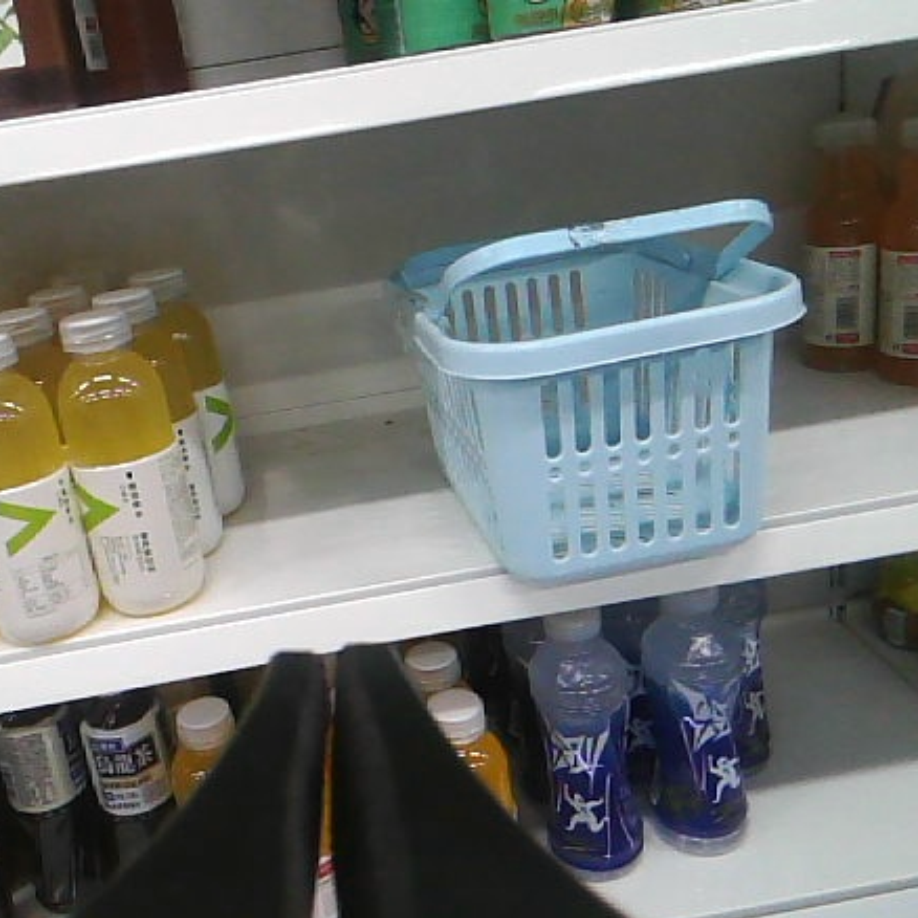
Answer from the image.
Question: Looking at the image, how far left or right of the fingertips is the basket located at 594,355, in mm? Number only. Use signs: + is right.
Answer: 140

Question: Teleop check — nudging the hand 900 mm forward, would it still be short of the basket located at 594,355? (Y/N)
Answer: N

